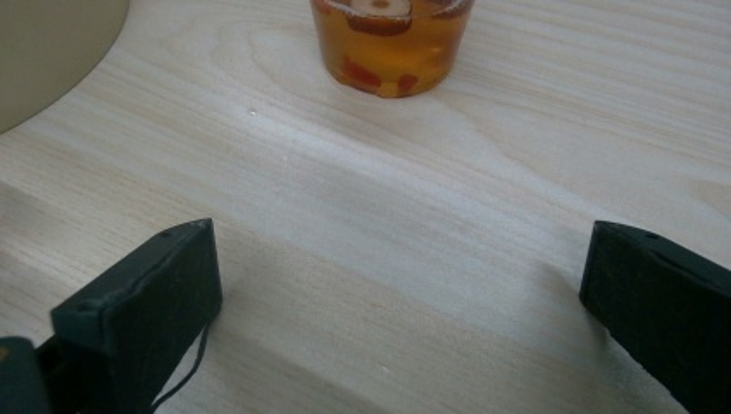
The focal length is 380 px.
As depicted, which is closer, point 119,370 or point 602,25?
point 119,370

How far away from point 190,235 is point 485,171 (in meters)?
0.08

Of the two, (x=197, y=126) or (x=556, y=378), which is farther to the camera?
(x=197, y=126)

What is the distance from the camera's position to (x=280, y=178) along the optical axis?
113 millimetres

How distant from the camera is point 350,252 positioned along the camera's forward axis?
10.2cm

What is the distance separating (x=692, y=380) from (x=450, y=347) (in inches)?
1.76

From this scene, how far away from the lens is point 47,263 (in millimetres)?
101

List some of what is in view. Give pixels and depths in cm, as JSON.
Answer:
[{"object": "cup", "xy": [392, 43], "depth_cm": 10.9}]

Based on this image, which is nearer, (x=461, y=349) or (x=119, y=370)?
(x=119, y=370)

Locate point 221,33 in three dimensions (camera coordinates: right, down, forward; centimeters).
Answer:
(-5.5, -6.7, 14.4)

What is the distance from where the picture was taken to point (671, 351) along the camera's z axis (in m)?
0.06

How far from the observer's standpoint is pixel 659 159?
0.12 metres

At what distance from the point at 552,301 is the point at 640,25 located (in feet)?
0.40

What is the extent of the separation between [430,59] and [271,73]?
0.185ft

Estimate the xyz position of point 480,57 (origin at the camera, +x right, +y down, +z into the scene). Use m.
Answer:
(0.042, -0.054, 0.137)

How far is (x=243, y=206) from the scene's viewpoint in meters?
0.11

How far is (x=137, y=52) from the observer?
139mm

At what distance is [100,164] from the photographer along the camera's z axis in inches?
4.58
